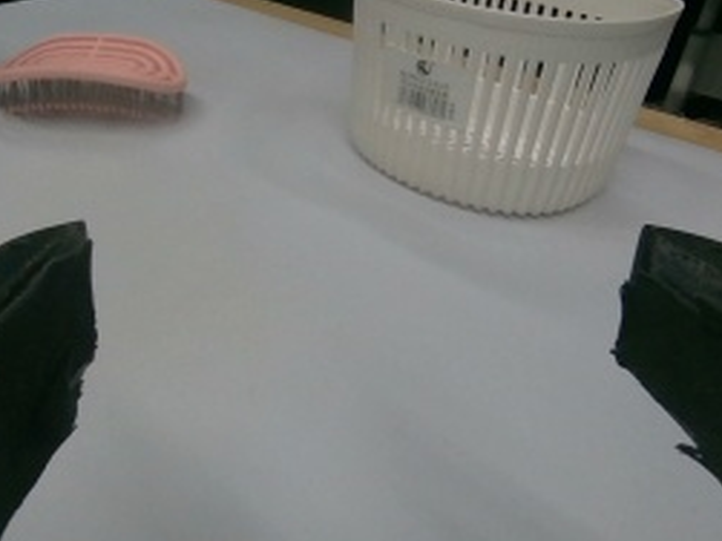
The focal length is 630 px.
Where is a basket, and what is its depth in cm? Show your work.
Position in the image: (510, 64)
Edges: (355, 46), (665, 46)
Apparent size = 665 - 355 = 310 px
Real size ≈ 14.4 cm
Depth = focal length · real size / apparent size = 630 · 14.4 / 310 = 29.3 cm
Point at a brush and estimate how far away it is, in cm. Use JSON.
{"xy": [41, 70], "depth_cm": 38.6}
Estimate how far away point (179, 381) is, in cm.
21.8
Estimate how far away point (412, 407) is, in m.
0.213
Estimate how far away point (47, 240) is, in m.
0.086
